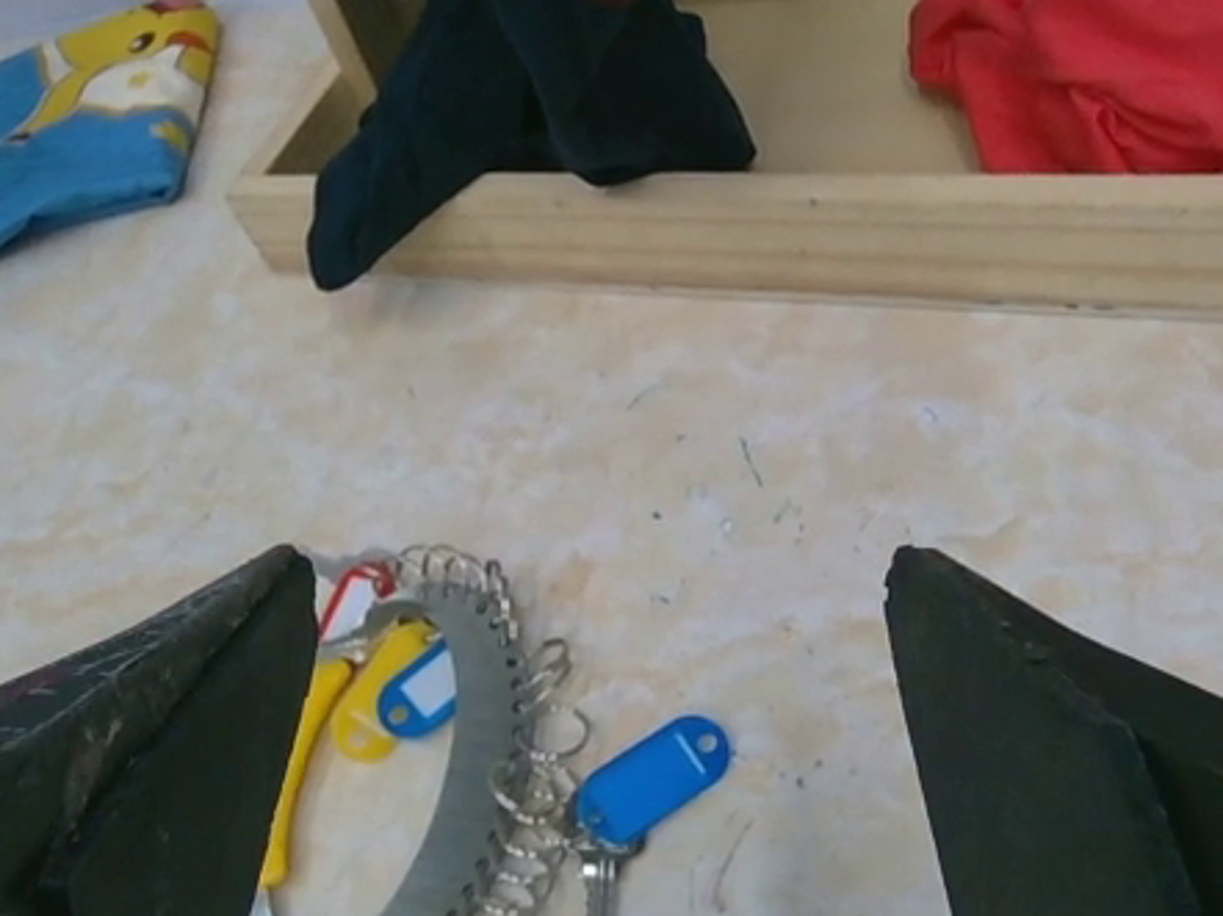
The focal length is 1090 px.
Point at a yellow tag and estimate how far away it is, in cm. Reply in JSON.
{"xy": [363, 740], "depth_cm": 35.1}
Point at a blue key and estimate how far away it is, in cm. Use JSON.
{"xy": [676, 762], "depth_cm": 31.4}
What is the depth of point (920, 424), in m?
0.384
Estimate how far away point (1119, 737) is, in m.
0.083
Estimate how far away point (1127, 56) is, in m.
0.377
